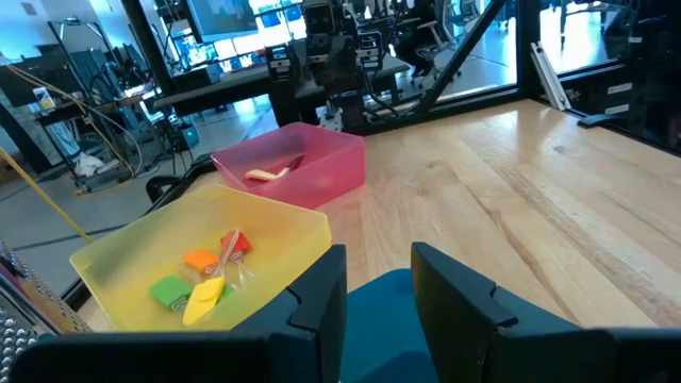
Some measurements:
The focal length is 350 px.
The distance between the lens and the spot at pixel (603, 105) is 0.76 metres.
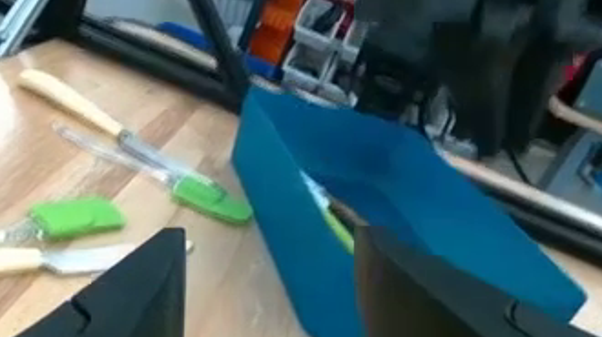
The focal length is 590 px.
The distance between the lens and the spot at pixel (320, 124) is 0.58 metres.
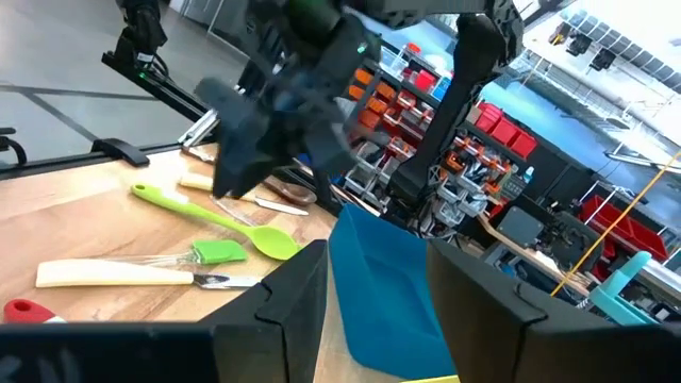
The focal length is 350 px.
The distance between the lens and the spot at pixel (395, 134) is 2.36 metres.
